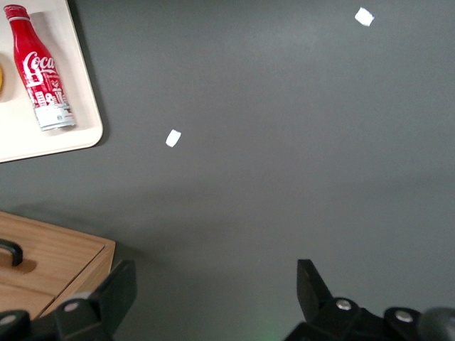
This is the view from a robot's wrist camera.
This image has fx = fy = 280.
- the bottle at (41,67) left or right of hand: left
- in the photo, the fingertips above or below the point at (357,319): above
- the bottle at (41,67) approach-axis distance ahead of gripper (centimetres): 29
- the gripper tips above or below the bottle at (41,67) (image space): below
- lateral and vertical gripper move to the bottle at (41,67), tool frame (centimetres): left: 29; up: 18
